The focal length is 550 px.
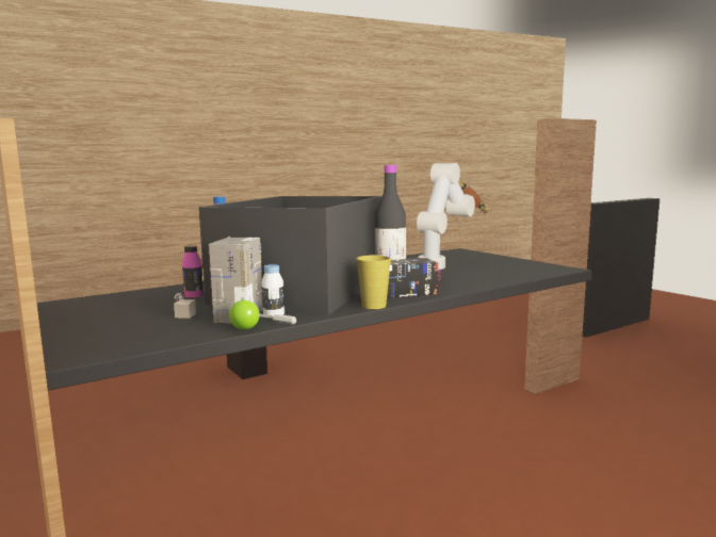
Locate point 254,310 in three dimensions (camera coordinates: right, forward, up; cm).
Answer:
(-19.5, 102.5, -7.9)

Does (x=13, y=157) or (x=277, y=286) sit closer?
(x=13, y=157)

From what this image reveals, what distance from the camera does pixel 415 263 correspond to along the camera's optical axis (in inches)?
50.43

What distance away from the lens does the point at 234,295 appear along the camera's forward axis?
3.510ft

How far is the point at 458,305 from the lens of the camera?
51.21 inches

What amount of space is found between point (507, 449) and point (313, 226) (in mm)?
1680

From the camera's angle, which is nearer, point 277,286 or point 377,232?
point 277,286

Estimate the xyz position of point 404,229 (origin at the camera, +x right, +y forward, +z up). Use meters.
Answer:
(0.113, 1.348, 0.095)

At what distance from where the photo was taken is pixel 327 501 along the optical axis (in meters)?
2.001

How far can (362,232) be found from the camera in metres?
1.326

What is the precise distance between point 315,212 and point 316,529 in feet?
4.063

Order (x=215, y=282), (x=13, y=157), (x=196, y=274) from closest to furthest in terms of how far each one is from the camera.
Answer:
(x=13, y=157)
(x=215, y=282)
(x=196, y=274)

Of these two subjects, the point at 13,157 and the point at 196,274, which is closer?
the point at 13,157

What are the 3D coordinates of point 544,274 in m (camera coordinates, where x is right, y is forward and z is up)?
(0.510, 1.522, -0.016)

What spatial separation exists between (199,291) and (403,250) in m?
0.502

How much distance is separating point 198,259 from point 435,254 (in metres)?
0.671

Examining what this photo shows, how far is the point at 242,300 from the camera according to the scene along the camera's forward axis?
1031 millimetres

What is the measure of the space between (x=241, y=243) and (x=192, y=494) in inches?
54.48

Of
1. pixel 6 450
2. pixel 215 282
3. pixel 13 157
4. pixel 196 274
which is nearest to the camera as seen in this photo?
pixel 13 157

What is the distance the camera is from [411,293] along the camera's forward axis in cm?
129.2

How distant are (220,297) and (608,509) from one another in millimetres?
1646

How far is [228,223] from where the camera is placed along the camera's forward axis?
1.175 meters

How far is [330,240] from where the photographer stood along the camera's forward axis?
1.130 meters
